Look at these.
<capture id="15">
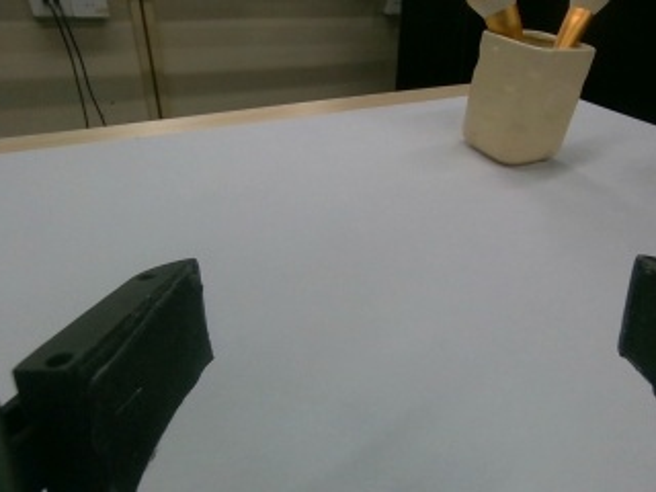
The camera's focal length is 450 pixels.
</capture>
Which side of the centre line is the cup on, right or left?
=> right
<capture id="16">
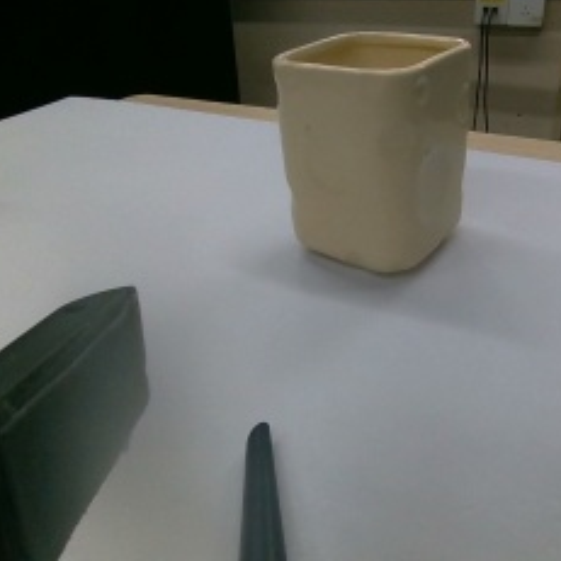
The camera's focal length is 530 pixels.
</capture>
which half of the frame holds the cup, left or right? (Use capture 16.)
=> right
